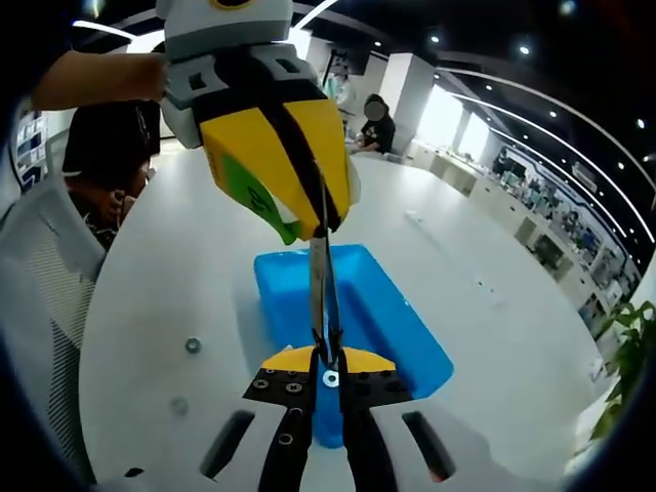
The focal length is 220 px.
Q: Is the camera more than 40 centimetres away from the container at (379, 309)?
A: No.
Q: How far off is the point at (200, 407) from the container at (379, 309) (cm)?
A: 19.5 centimetres.
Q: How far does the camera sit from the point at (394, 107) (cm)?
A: 324.1 centimetres.
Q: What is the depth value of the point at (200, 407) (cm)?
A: 11.5 centimetres.
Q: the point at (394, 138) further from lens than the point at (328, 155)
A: Yes.
